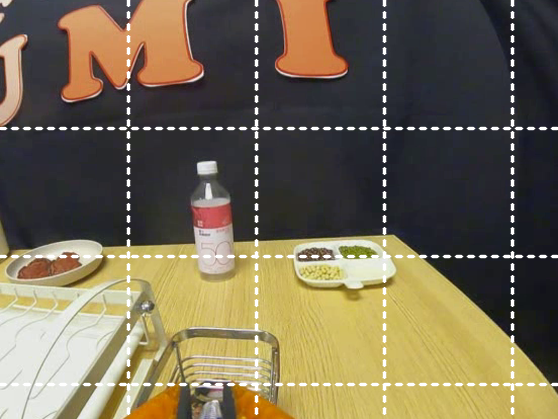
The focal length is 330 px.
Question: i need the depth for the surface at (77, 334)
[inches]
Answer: 12 inches

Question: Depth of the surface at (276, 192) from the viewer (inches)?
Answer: 27 inches

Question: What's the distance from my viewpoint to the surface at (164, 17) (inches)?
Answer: 23 inches

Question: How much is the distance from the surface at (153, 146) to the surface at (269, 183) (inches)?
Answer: 10 inches

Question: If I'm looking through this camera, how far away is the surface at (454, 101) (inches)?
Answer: 26 inches

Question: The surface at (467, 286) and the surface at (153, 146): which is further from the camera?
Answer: the surface at (467, 286)

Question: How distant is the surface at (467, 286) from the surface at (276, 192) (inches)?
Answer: 23 inches

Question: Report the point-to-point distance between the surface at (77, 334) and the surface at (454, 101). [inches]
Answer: 34 inches

